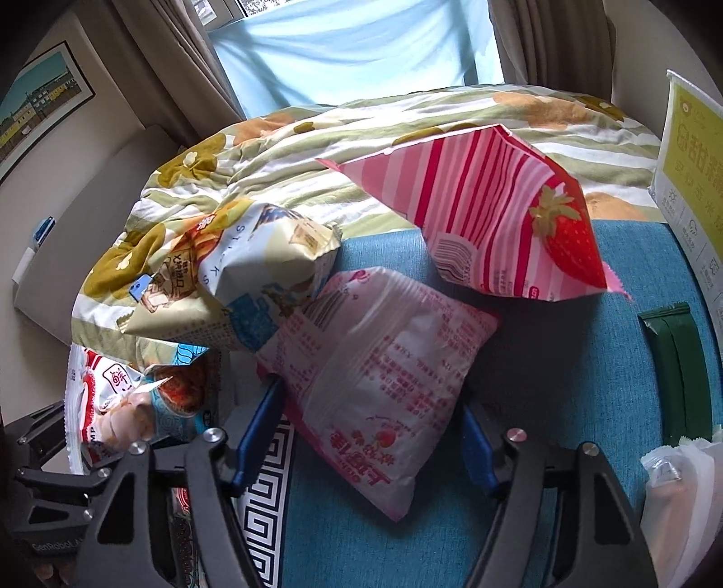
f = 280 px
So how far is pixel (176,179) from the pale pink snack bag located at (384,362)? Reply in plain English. Roughly 41.3 inches.
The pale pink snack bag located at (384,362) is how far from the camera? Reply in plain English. Maybe 3.6 inches.
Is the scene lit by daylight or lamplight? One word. Daylight
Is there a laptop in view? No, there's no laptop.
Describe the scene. Several snack packages lie on a blue surface beside a bed with floral, striped bedding. Black gripper jaws reach in from the bottom around a pale pink bag. Behind the bed is a window with a light blue covering and grey-brown curtains, and a framed picture hangs on the left wall.
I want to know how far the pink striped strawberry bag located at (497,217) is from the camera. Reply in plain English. Looks like 3.1 inches.
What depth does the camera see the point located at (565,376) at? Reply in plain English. I'd say 4.1 inches.
